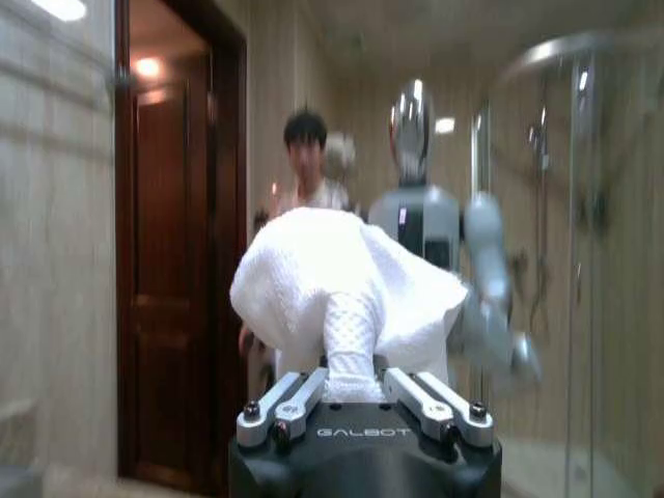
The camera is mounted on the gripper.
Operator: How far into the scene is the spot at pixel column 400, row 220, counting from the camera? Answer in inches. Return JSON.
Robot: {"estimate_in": 36.6}
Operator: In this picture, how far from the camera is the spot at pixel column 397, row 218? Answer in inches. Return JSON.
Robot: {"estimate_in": 36.8}
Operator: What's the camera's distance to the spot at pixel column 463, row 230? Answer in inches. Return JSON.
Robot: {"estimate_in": 34.4}
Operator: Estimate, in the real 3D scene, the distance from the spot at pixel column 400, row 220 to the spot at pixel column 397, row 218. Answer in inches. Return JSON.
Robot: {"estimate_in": 0.4}
